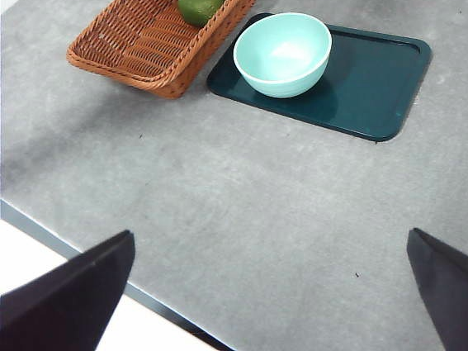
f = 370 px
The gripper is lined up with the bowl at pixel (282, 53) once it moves 16 millimetres to the right and 14 millimetres up.
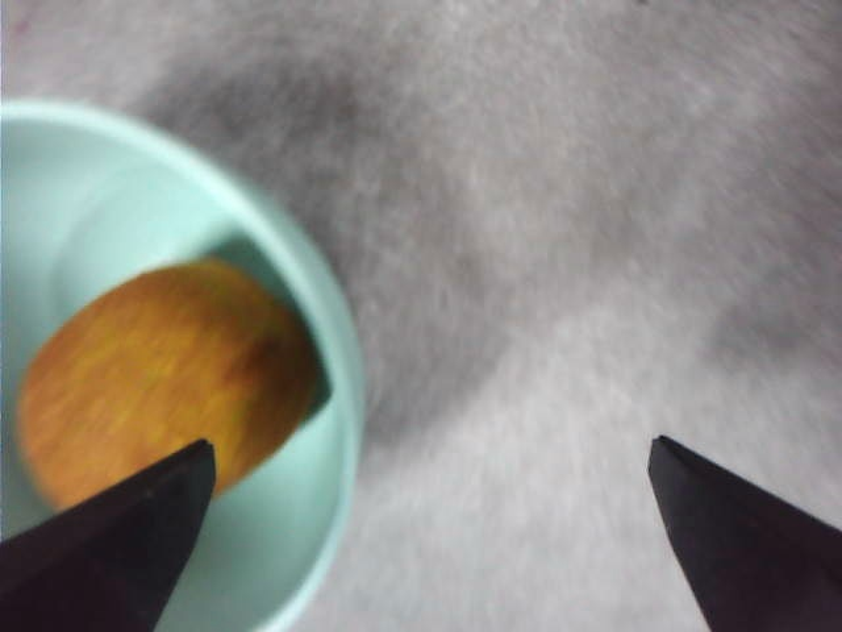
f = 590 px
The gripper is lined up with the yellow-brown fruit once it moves 57 millimetres to the left and 14 millimetres up.
